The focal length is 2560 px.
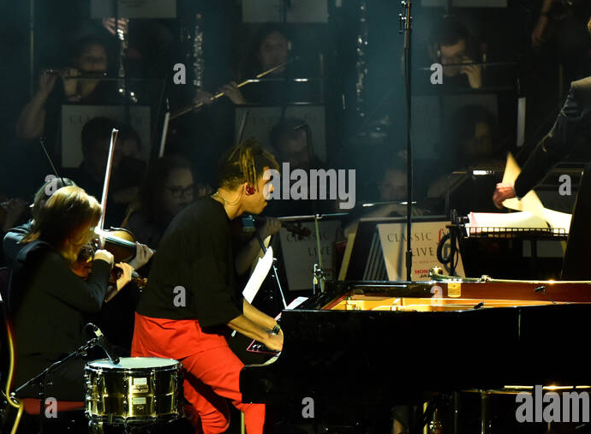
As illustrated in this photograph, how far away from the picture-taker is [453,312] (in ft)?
30.1

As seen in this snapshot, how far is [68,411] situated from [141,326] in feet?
1.53

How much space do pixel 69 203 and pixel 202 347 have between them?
840 millimetres

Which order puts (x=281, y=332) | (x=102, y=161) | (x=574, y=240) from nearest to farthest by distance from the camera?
(x=281, y=332) < (x=574, y=240) < (x=102, y=161)

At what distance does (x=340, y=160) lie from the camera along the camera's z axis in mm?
15438

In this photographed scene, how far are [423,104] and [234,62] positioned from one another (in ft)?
3.99

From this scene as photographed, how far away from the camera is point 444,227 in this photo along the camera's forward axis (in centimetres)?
1343

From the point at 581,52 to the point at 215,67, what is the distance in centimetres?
225

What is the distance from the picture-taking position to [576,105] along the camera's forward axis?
11.7 metres

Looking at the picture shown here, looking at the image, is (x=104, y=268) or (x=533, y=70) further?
(x=533, y=70)

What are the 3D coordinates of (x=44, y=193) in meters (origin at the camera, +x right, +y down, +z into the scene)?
(-1.13, -0.11, 11.58)

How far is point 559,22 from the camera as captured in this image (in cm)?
1546

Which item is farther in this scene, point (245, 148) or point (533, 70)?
point (533, 70)

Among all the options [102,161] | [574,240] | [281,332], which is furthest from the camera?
[102,161]

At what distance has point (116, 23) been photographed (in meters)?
15.6

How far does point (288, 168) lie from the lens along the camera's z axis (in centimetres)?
1460

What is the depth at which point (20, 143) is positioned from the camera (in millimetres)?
15175

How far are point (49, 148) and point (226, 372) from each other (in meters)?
5.01

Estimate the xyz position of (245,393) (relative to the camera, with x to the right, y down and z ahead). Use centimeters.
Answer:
(-18, 63, 919)

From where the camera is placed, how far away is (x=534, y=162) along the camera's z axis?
11.6m

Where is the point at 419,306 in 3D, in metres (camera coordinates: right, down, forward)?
(0.50, 0.36, 10.26)

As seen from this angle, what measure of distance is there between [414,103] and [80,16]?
2121mm
